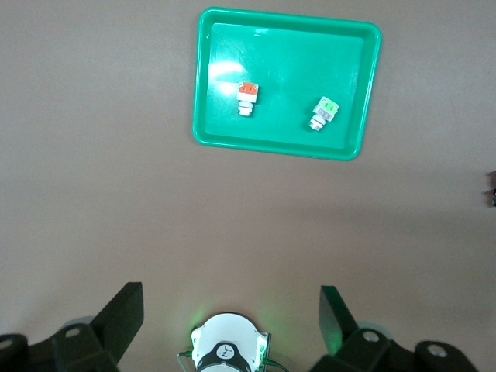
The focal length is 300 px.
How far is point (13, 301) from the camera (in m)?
0.76
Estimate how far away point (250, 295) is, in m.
0.72
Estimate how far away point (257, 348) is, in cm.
72.5
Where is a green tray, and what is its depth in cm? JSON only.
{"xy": [302, 60], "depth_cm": 58.0}
